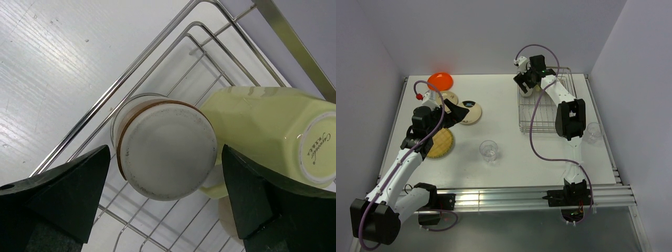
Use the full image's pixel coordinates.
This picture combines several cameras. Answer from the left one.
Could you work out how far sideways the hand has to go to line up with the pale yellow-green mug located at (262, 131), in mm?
63 right
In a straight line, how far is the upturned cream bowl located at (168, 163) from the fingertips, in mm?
22
